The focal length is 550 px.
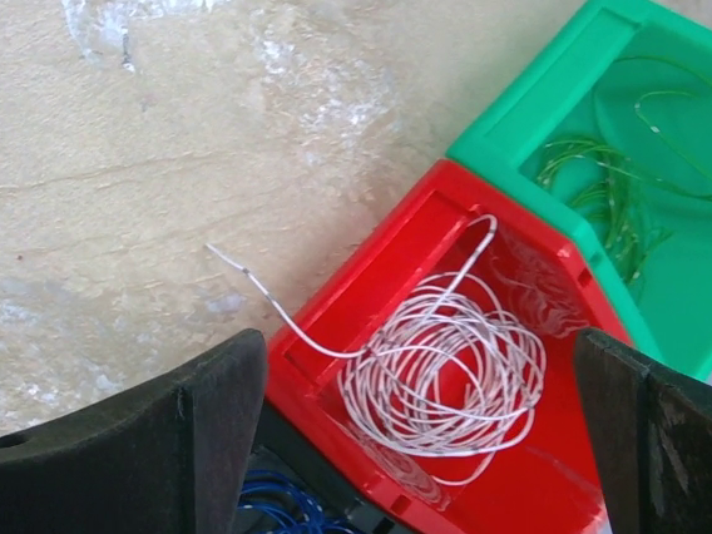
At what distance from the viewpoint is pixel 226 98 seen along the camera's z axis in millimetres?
215

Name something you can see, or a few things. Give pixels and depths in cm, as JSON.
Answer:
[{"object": "green bin", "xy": [700, 241], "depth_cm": 29.8}, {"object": "red bin", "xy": [537, 500], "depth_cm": 27.0}]

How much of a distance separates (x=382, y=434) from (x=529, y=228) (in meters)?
0.12

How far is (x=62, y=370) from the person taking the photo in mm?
212

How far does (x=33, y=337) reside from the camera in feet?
0.68

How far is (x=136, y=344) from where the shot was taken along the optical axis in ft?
0.72

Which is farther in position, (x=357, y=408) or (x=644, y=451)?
(x=357, y=408)

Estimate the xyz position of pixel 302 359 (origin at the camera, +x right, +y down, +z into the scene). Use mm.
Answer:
(-19, 35, 209)

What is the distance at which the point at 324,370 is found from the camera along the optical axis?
0.21 m

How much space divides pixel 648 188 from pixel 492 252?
0.13m

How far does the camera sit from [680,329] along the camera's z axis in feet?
0.94

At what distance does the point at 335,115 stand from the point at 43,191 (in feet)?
0.36

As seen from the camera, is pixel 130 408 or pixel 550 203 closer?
pixel 130 408

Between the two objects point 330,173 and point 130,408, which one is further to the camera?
point 330,173

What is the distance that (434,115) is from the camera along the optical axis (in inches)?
10.01

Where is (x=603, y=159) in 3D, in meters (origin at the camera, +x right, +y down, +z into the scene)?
(0.142, -0.062, 0.299)

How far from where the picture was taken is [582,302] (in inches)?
8.40

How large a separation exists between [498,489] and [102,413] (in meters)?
0.24
